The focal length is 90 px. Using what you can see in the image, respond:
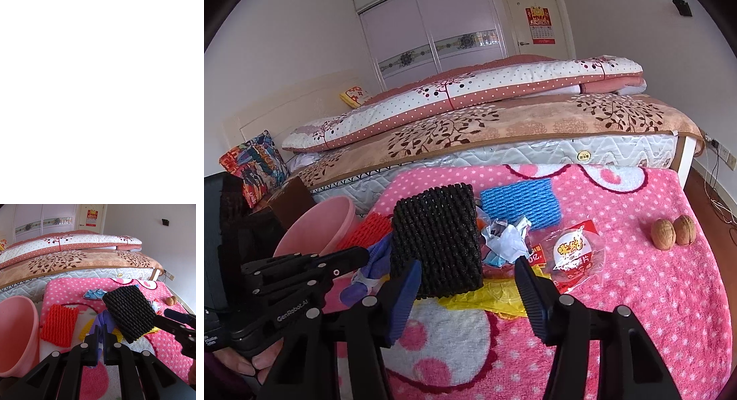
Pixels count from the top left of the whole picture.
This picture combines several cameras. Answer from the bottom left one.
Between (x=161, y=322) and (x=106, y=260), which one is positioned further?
(x=106, y=260)

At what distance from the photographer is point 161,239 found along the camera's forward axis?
1.147m

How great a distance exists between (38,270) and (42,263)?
0.259 feet

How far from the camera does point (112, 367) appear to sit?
0.443 ft

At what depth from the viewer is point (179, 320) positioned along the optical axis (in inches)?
4.92

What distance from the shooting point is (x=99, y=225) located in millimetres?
2529

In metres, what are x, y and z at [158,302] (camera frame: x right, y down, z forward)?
(0.187, 0.000, 0.245)

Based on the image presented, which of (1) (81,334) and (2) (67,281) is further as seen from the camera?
(2) (67,281)

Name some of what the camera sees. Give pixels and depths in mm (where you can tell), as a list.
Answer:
- black foam net [128,313]
- pink bin [6,336]
- orange foam net [60,324]
- purple face mask [100,320]: 154 mm

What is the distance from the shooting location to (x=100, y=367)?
134 mm

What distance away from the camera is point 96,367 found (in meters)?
0.134

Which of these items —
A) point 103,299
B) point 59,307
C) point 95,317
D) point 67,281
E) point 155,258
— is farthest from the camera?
point 155,258

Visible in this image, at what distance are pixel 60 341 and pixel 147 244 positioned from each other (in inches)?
85.75

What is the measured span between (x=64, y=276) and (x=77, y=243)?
0.310 m

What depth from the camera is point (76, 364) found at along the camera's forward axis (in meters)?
0.055

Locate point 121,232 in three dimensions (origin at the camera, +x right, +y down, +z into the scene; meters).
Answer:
(0.654, -1.977, 2.029)

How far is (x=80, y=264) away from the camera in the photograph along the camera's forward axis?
0.471 meters

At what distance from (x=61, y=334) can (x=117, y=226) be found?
3.079 m
